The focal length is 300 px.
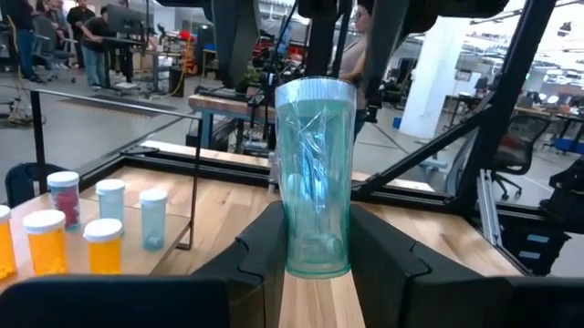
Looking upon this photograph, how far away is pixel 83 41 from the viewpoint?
13.445 ft

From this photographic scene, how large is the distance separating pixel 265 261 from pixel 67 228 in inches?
13.79

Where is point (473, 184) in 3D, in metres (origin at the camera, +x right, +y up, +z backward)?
(0.371, -0.038, -0.608)

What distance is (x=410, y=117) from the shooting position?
4.434m

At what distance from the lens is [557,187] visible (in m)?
0.645

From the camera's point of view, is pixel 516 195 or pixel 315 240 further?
pixel 516 195

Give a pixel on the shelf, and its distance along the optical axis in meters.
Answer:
(179,234), 0.348 meters

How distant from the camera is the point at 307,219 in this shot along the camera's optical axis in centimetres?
9.4

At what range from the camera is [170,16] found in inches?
163.63

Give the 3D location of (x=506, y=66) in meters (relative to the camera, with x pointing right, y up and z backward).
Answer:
(0.383, 0.179, -0.525)

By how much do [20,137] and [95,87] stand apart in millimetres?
1975

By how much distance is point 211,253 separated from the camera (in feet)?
1.289

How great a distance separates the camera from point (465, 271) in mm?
61

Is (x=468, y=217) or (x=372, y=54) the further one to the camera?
(x=468, y=217)

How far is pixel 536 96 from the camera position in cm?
416.3

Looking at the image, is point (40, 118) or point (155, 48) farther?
point (155, 48)

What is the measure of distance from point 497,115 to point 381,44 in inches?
22.29

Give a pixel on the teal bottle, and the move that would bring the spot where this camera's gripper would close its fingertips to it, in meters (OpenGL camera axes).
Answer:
[316, 173], offset (-0.003, 0.017, 0.014)

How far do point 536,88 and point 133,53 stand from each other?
579.6 cm
